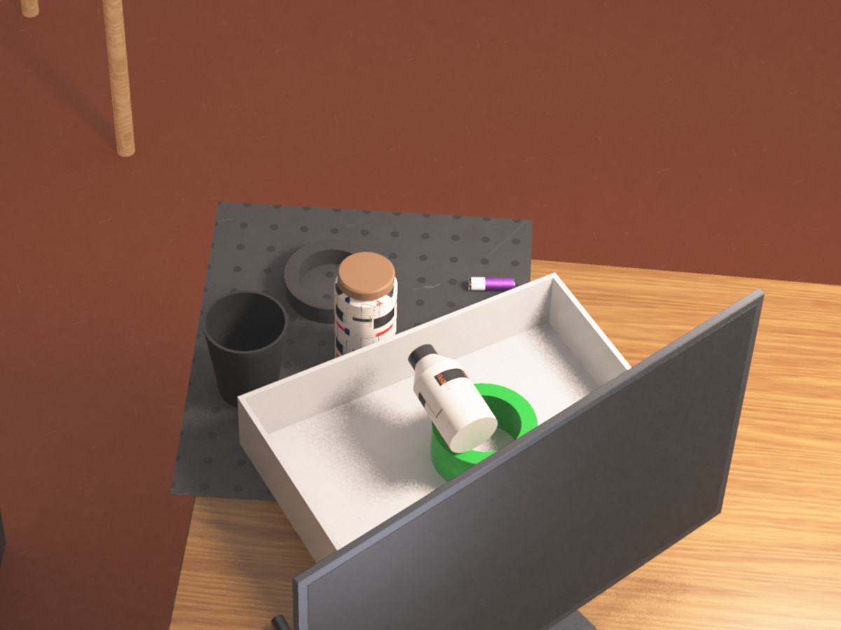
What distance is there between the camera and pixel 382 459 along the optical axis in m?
2.425

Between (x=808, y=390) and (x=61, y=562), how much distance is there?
44.17 inches

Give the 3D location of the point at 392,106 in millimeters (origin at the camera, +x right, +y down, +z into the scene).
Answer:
(-45, -338, 3758)

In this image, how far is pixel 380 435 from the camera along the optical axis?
2447mm

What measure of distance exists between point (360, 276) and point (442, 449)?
0.199 m

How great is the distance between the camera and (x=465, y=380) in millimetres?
2365

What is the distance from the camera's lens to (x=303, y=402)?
243.7 cm

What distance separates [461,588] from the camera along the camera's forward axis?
201.4 centimetres

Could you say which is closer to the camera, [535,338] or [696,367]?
[696,367]

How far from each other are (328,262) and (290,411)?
24.1cm

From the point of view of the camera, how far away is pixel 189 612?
229.3 centimetres

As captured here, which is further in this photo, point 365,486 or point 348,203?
point 348,203

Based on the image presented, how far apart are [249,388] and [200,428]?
69 millimetres

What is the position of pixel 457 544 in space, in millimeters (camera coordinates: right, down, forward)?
(32, 194, 1961)

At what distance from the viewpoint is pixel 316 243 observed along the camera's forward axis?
8.547 ft

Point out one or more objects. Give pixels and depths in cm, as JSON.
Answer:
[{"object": "battery", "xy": [491, 283], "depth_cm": 258.6}, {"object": "cup", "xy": [244, 341], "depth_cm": 248.6}]

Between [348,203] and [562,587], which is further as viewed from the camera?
[348,203]

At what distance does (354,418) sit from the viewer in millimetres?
2462
